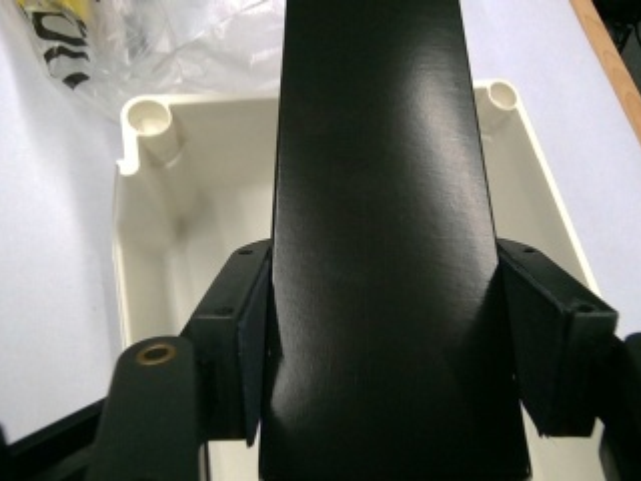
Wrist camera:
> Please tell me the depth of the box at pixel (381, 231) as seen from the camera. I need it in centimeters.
9.1cm
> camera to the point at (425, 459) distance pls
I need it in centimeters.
7.6cm
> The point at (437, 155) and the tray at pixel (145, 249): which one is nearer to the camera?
the point at (437, 155)
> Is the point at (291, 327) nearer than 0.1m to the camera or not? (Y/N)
Y
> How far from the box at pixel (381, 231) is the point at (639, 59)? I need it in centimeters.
185.5cm
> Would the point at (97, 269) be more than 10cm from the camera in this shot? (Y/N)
Y
